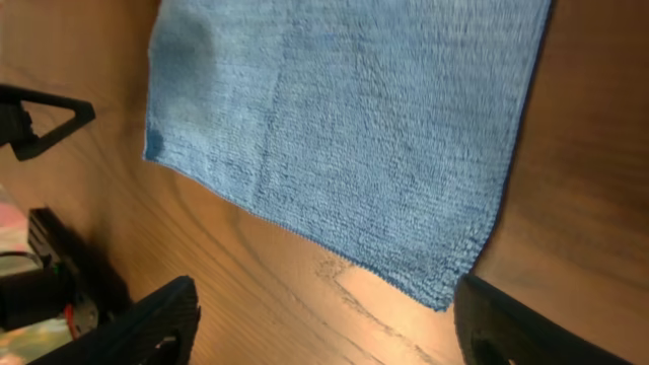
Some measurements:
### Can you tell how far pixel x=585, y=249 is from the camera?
12.9 centimetres.

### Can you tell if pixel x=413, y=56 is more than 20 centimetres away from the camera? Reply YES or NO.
NO.

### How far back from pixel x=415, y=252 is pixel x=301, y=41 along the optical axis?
4.2 centimetres.

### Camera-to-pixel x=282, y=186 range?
22.3 centimetres.

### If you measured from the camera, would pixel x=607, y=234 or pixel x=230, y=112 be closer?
Pixel x=607, y=234.

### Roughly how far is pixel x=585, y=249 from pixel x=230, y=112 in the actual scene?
22.8 centimetres.

